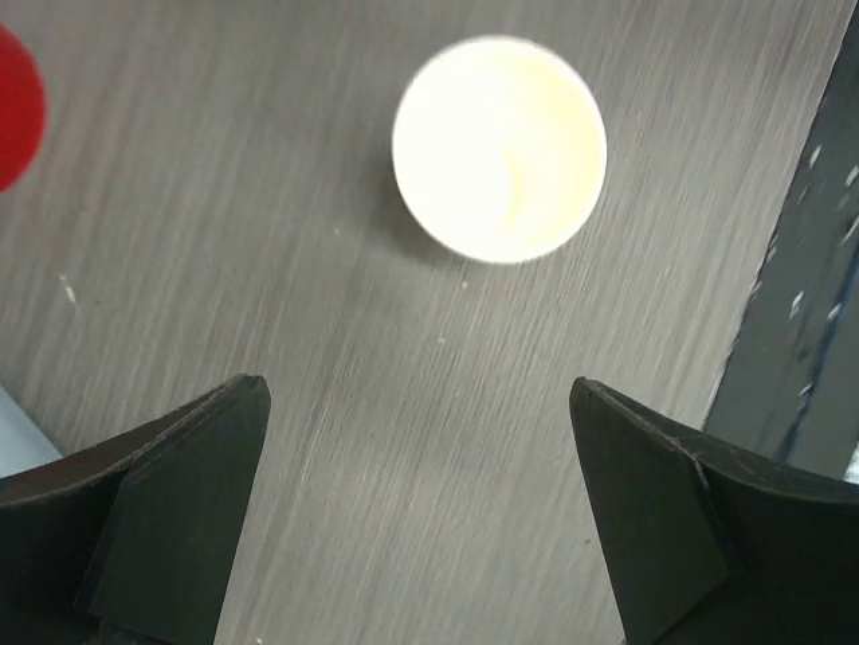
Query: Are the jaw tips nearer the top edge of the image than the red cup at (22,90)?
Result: No.
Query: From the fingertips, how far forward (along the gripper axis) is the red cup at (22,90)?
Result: 18.5 centimeters.
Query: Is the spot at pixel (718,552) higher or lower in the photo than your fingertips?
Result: Lower.
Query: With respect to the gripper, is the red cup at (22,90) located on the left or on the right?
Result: Left.
